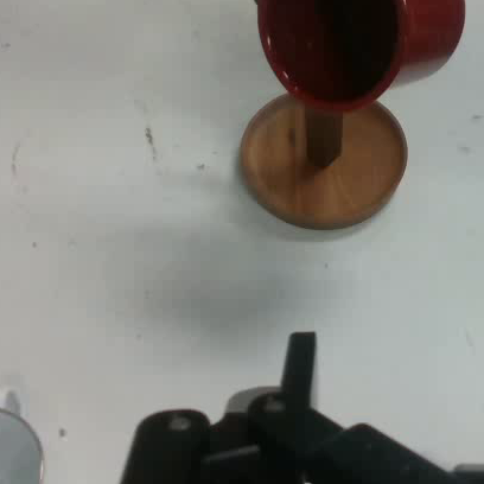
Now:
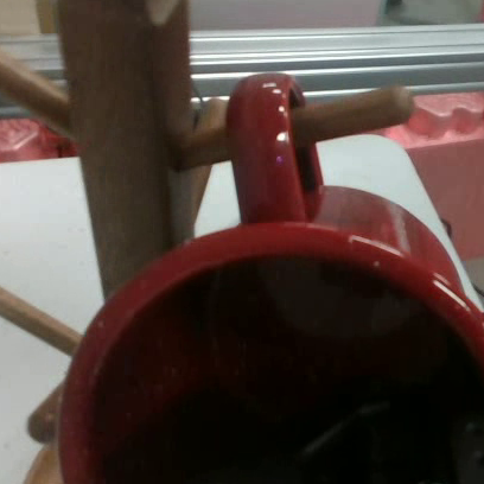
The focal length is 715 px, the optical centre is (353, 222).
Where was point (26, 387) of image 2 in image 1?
[241, 74]
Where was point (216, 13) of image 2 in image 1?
out of view
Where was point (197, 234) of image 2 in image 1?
hidden
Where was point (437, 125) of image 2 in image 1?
out of view
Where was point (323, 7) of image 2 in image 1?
out of view
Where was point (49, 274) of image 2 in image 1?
hidden
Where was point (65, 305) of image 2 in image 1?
hidden
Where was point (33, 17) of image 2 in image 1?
out of view
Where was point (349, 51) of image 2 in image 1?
out of view
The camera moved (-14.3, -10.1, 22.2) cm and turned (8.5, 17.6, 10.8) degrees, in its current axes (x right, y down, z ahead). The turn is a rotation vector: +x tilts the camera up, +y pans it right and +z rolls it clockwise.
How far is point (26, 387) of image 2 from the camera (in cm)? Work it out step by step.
Match in image 1: (241, 74)
Lens distortion: too large to triangulate
Depth by eye ≈ 43.3 cm
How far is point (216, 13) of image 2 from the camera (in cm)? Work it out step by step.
Match in image 1: out of view, so can't triangulate
Depth by eye ≈ 95.9 cm
